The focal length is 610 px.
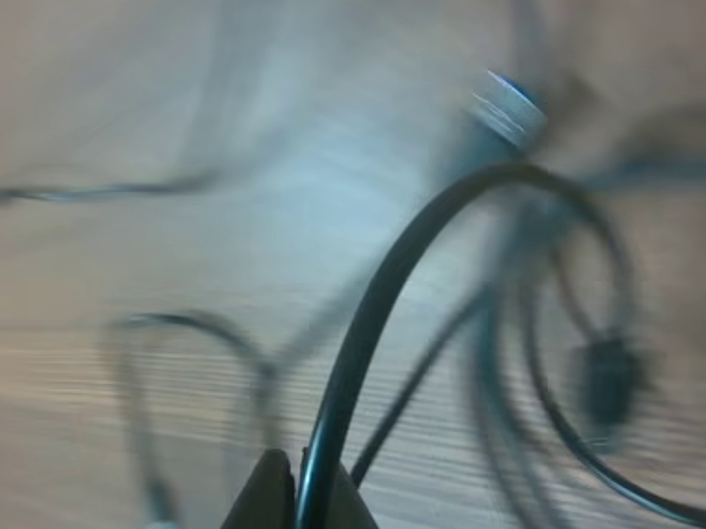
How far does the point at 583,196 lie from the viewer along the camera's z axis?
0.552ft

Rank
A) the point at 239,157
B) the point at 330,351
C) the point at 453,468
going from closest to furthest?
the point at 453,468
the point at 330,351
the point at 239,157

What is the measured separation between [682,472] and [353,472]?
0.354 ft

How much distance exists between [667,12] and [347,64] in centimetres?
9.8

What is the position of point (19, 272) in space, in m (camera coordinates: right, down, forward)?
(-0.217, 0.005, 0.376)

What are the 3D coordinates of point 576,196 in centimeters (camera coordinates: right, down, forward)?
(6.0, -1.9, 16.9)

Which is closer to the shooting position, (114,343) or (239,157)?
(239,157)

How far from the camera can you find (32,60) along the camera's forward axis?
34.4 centimetres

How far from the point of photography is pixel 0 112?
37.5 cm

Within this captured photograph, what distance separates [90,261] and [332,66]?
188 millimetres

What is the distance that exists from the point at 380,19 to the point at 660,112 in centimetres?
9.2

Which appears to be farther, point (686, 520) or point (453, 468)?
point (453, 468)

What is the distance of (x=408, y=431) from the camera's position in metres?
0.208

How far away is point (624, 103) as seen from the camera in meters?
0.160

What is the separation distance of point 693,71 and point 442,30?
0.071 metres

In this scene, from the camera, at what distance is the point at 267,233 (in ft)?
0.787

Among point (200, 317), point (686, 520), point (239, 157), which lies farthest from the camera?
point (200, 317)

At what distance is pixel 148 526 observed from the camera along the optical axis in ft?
1.015

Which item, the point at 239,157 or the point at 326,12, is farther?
the point at 239,157

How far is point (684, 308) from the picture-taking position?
157mm

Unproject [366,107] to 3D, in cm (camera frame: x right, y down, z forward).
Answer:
(0.4, -5.4, 20.7)

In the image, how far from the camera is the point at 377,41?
0.202 m

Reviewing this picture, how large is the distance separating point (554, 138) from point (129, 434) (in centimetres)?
25.7
